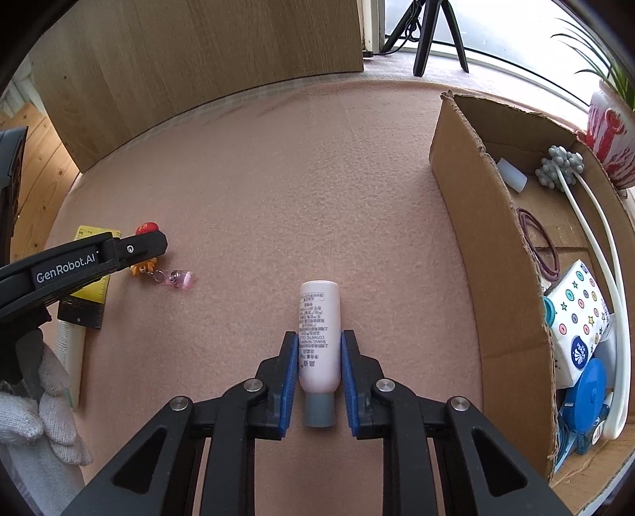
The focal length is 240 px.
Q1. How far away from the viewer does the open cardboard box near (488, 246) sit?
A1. 3.8 in.

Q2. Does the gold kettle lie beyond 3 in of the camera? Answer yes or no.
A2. Not in this picture.

